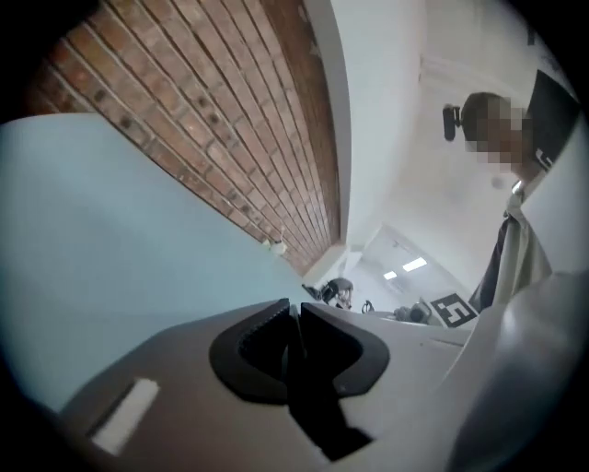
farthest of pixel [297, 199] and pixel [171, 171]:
Pixel [297, 199]
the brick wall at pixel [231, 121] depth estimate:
33.7 centimeters
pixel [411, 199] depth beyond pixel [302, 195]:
101.6 centimeters
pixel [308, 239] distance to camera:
126.0 centimeters
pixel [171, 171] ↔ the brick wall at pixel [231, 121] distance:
23.3 centimeters
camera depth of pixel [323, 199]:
100.9 centimeters
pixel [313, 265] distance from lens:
191.4 centimeters
